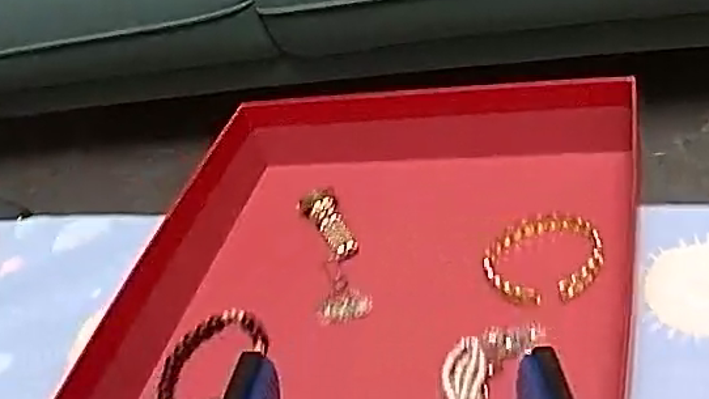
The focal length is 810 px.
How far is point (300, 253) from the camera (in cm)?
44.0
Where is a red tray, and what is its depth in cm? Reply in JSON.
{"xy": [427, 175], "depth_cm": 46.7}
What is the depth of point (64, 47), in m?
1.056
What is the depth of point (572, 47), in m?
0.929
